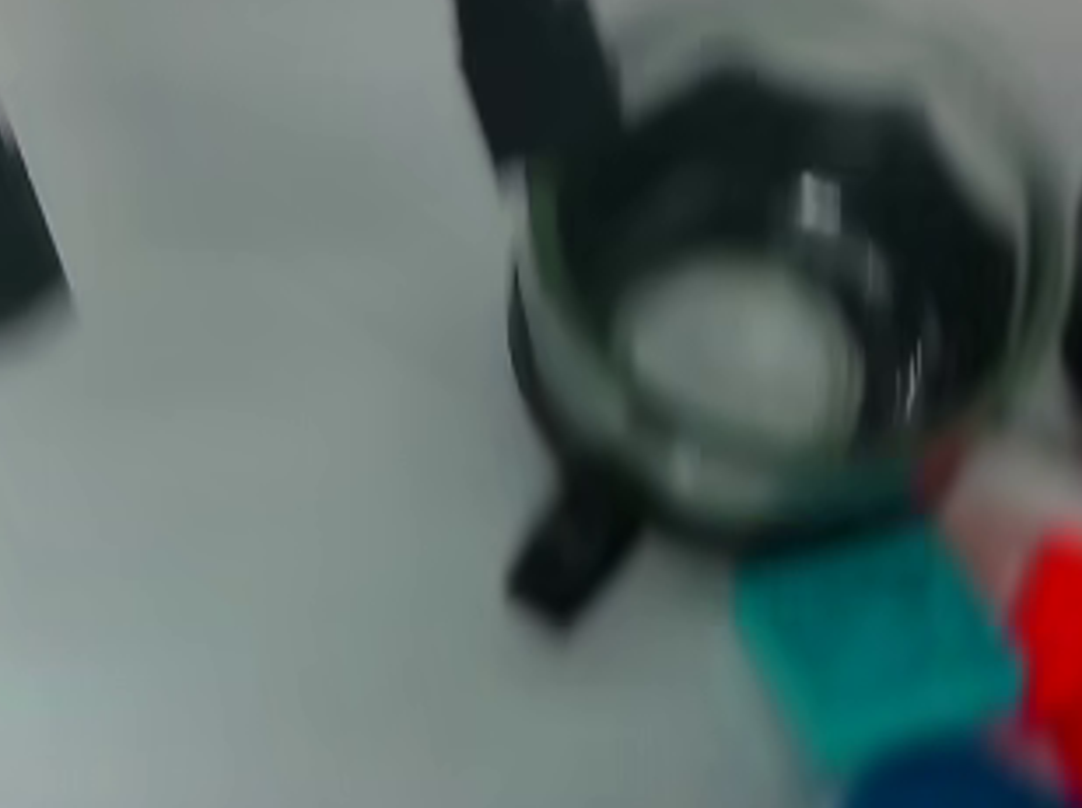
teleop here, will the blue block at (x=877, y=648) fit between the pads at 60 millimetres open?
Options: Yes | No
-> Yes
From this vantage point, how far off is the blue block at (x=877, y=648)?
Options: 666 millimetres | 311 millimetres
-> 311 millimetres
